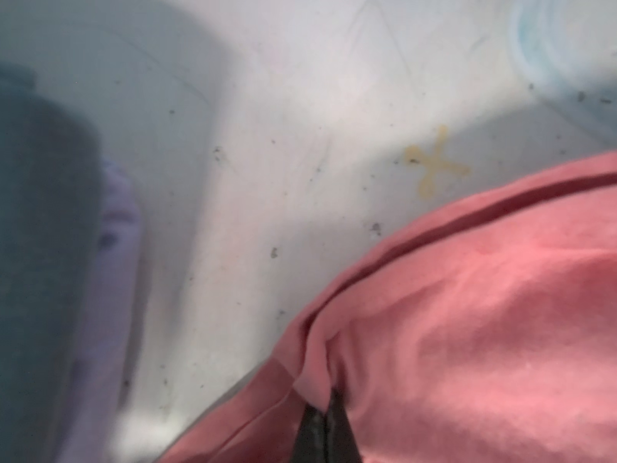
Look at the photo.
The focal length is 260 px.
Order the point at (452, 271) and the point at (65, 212) by distance to the camera: which is closest? Reply in plain English.

I'd say the point at (65, 212).

I want to know how far the point at (610, 435) is from the camera. I need it in metres. Reply in plain English.

Around 0.071 m.

Say the depth of the point at (80, 59). I need it in metres. Reply in plain English.

About 0.095 m.

Give the depth of the point at (401, 64) relative to the camera. I need it in metres. Reply in plain English.

It's roughly 0.092 m from the lens.

The point at (416, 351) — depth? I need it in metres. Reply in plain English.

It's roughly 0.087 m from the lens.

From the camera, how far is the point at (300, 293)? I need it in metres. Reply in plain English.

It's roughly 0.095 m from the lens.

